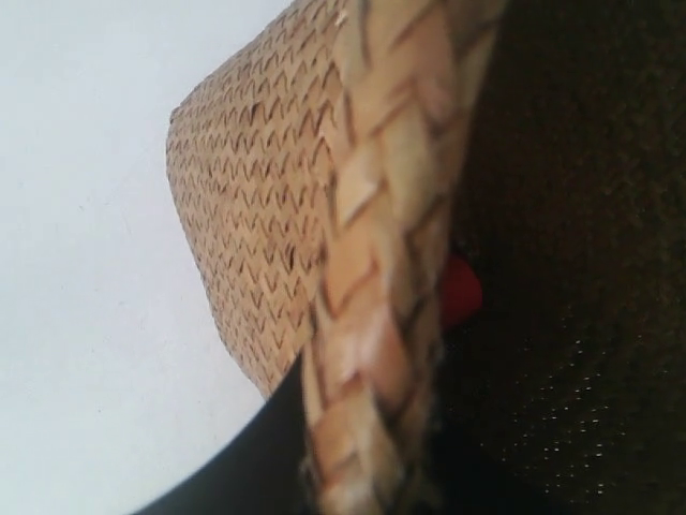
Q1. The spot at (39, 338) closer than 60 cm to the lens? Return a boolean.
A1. true

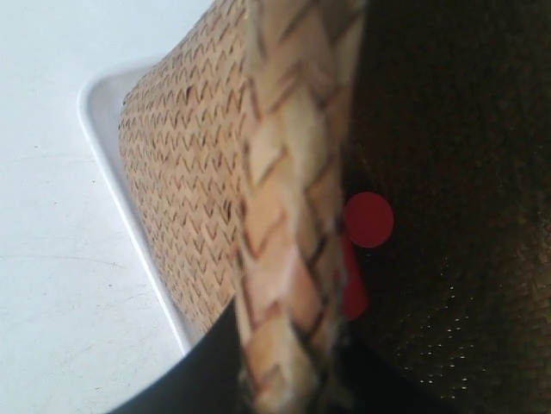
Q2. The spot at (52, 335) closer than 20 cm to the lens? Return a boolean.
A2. false

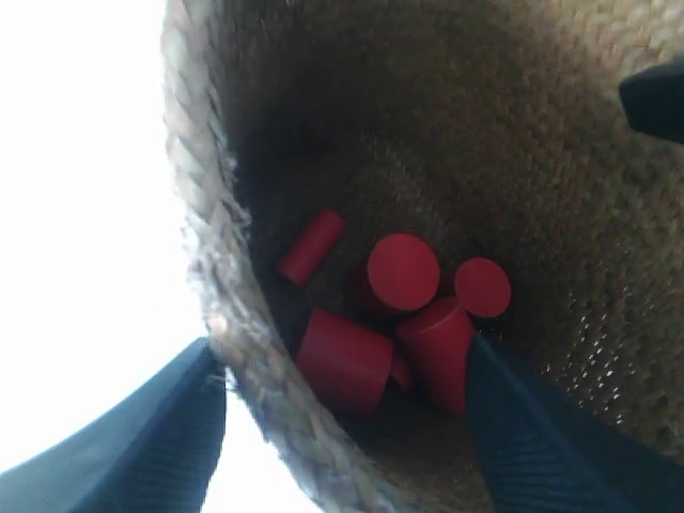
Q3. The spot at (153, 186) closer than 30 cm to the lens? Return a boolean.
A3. false

